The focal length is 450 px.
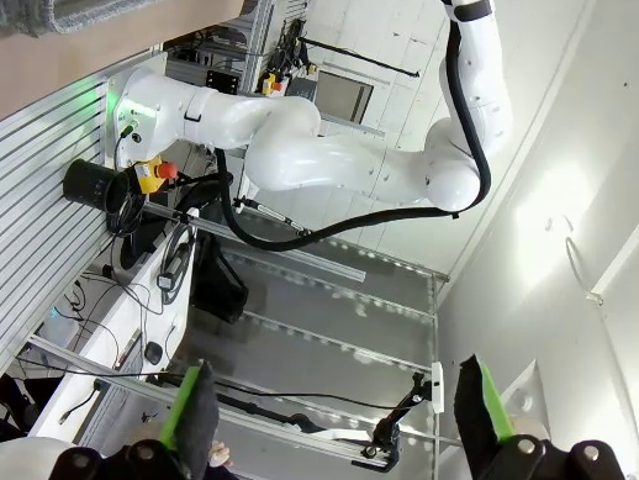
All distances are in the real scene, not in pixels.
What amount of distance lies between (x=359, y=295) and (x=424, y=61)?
203.7 cm

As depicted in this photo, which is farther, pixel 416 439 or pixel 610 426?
pixel 416 439

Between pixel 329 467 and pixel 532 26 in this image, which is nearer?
pixel 329 467

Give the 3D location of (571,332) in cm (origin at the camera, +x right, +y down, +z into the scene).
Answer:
(133.8, 47.7, 207.4)

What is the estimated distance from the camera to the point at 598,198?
2174mm

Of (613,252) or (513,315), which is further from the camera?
(513,315)

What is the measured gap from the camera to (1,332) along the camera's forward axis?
623 millimetres

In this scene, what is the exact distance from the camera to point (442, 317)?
13.443 feet

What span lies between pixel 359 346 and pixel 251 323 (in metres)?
0.870

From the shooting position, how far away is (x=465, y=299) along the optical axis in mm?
3725

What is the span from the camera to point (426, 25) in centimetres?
315.2

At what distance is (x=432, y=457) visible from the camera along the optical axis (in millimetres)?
2767

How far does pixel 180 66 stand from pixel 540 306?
2410 millimetres

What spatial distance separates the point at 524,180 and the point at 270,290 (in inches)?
88.07

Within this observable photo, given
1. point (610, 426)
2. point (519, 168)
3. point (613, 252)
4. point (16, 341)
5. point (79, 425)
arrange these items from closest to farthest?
point (16, 341) → point (79, 425) → point (610, 426) → point (613, 252) → point (519, 168)

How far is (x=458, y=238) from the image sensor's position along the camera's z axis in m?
3.968

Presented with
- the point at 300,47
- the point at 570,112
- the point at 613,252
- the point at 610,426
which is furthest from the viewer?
the point at 570,112

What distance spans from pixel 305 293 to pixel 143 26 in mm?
3236

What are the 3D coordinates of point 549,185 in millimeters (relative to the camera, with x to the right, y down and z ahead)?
(1608, -390, 2834)

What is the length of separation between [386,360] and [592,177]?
2.026 metres

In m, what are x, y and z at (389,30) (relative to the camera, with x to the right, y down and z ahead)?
(0.551, -1.652, 3.233)

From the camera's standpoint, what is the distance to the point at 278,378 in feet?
9.827

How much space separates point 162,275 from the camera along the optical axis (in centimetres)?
108.1
